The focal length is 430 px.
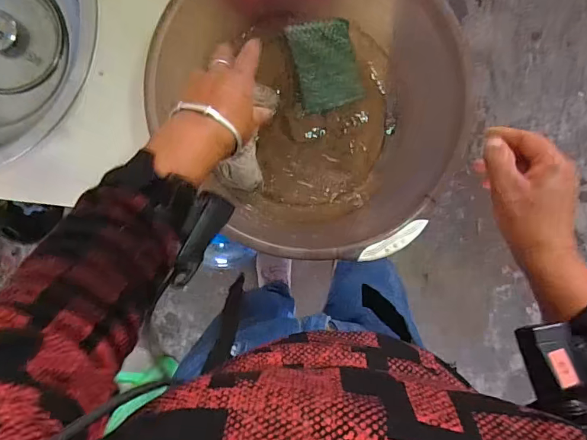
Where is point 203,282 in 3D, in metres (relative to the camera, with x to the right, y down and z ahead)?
(-0.259, 0.181, 1.228)

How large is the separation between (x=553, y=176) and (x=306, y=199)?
29.2cm

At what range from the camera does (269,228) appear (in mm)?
558

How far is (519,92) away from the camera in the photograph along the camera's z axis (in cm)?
123.2

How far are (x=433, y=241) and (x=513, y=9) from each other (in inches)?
27.81

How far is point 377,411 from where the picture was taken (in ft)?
0.62

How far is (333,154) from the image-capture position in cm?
57.5

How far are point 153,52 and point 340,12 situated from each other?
0.27m

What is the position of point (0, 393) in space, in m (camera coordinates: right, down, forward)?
(-0.137, 0.081, 0.200)

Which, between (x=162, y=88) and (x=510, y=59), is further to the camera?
(x=510, y=59)

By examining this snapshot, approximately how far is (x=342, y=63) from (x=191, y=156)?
30.6 cm

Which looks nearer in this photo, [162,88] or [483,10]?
[162,88]

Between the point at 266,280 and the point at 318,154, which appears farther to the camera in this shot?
the point at 266,280

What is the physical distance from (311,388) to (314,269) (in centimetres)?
109.2

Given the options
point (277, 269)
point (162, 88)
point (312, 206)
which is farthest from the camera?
point (277, 269)

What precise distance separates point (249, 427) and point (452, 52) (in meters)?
0.43

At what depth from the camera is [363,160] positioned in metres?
0.57

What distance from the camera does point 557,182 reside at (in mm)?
346

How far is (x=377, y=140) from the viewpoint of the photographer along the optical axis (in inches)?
22.61

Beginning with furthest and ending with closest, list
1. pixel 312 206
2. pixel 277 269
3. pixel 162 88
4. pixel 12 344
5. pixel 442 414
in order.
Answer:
pixel 277 269
pixel 312 206
pixel 162 88
pixel 12 344
pixel 442 414

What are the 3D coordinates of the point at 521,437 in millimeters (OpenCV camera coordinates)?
(101, 96, 188)

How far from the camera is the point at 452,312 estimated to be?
1.24 metres

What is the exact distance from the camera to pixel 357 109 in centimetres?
57.0
